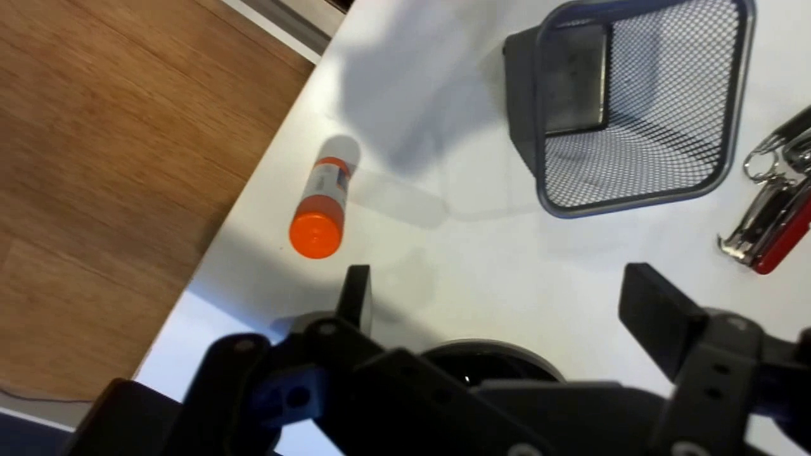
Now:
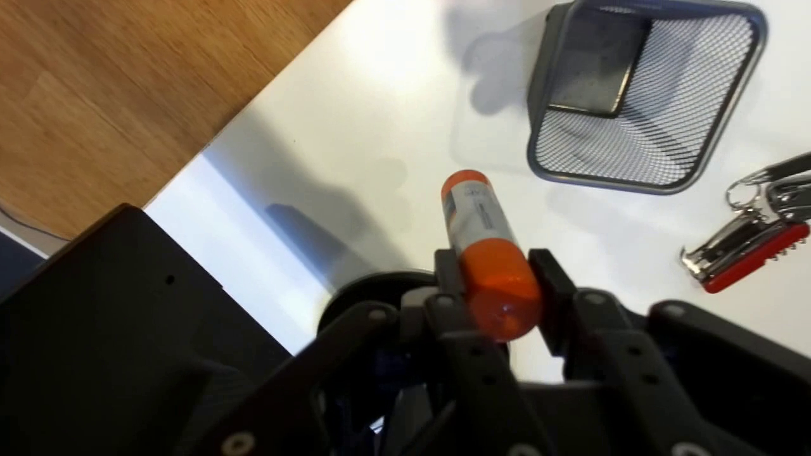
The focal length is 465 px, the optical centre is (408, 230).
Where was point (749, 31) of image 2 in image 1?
[731, 5]
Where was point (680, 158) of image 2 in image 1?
[700, 152]
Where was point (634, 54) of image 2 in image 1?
[604, 60]
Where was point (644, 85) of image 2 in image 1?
[623, 88]
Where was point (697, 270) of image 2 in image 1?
[741, 254]
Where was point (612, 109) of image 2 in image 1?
[599, 120]
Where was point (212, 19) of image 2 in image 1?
[168, 142]
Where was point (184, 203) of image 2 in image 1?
[184, 343]
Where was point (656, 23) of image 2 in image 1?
[617, 24]
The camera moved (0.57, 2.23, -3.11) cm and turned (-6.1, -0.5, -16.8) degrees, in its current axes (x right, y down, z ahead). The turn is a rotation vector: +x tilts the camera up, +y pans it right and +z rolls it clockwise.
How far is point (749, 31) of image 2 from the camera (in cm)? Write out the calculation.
In image 1: (731, 5)
Lens distortion: small
Corrected for the turn = (731, 5) rotated by (6.1, 0.5, 16.8) degrees = (814, 52)
Parallax in x = 814 − 749 = 65 px
Pixels from centre = 814 − 408 = 406 px
Depth = (focal length × move right − pixels from centre × move ahead) / parallax = (465 × 0.57 − 406 × (-3.11)) / 65 = (265.05 − (-1262.66)) / 65 = 1527.71 / 65 = 23.5 cm
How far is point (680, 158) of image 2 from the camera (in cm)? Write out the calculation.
In image 1: (700, 152)
Lens distortion: small
Corrected for the turn = (700, 152) rotated by (6.1, 0.5, 16.8) degrees = (727, 191)
Parallax in x = 727 − 680 = 47 px
Pixels from centre = 727 − 408 = 319 px
Depth = (focal length × move right − pixels from centre × move ahead) / parallax = (465 × 0.57 − 319 × (-3.11)) / 47 = (265.05 − (-992.09)) / 47 = 1257.14 / 47 = 26.7 cm
